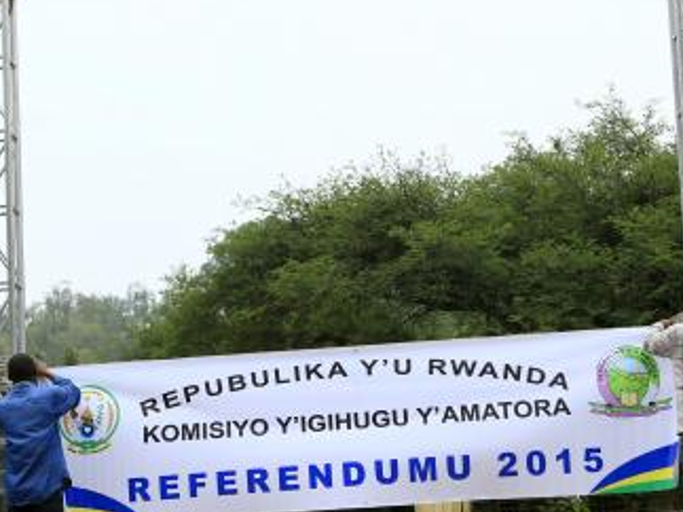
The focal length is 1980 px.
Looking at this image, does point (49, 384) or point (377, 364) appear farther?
point (377, 364)

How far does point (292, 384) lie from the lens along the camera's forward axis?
14.0 metres

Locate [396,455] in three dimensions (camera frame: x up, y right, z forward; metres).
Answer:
(-1.40, 0.38, 13.88)

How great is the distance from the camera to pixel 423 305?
30.0 m

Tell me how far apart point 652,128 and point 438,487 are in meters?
21.4

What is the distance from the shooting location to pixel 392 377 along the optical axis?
45.9 feet

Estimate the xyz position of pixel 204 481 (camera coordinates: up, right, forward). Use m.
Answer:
(-1.59, -0.97, 13.92)

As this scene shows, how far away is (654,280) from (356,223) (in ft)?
15.8

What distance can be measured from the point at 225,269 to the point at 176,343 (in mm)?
1501

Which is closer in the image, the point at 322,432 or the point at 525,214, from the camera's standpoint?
the point at 322,432

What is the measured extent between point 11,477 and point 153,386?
11.9 ft

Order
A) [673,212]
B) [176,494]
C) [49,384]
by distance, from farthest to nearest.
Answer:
[673,212], [176,494], [49,384]

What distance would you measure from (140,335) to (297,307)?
5.64 m

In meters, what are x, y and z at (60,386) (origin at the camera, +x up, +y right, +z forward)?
(-0.70, -1.52, 10.65)

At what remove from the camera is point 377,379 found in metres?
14.0

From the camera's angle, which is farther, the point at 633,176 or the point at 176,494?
the point at 633,176

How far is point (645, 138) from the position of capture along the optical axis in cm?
3356

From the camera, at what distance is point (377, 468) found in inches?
547

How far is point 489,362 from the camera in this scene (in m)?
13.9

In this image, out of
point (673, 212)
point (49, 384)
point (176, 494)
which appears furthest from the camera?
point (673, 212)

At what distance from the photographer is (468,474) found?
13872 mm

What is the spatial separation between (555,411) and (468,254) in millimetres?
15161

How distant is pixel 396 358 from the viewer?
14018 mm
